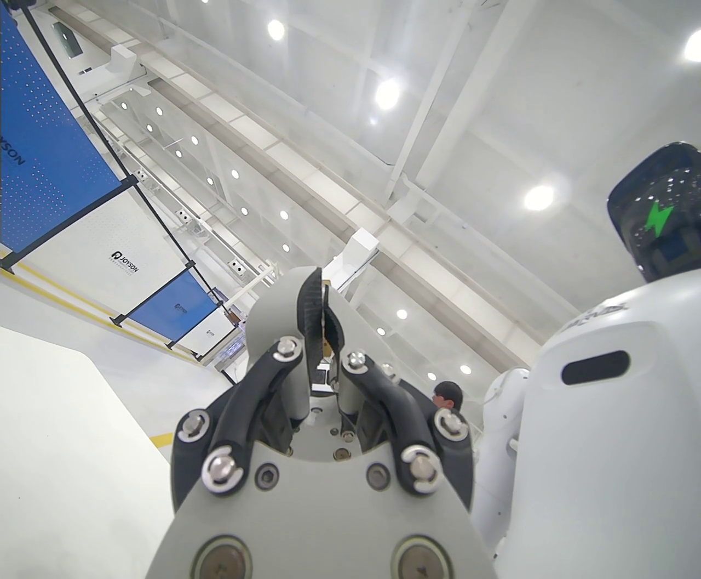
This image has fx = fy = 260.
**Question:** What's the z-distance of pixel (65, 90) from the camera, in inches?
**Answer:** The depth is 54.8 in.

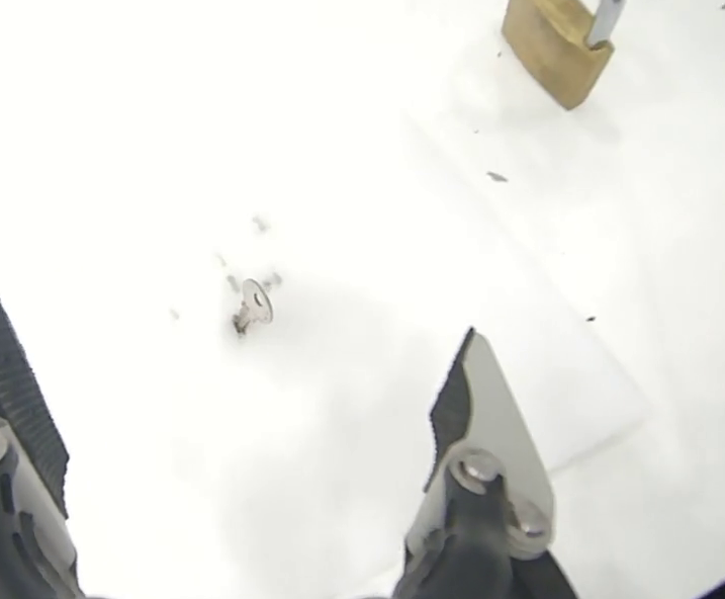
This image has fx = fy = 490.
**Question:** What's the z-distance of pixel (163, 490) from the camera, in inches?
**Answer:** The depth is 8.0 in.

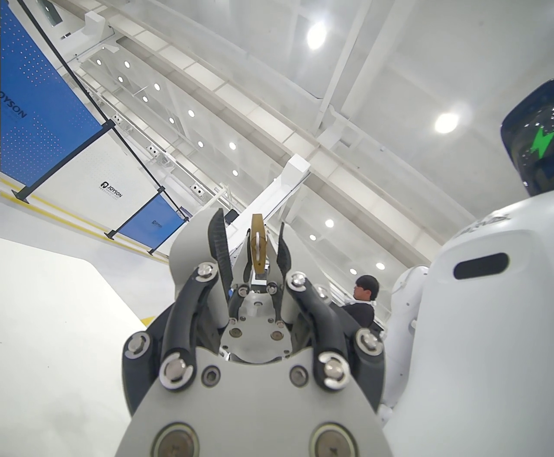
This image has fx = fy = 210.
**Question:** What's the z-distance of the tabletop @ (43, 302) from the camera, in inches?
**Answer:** The depth is 14.4 in.

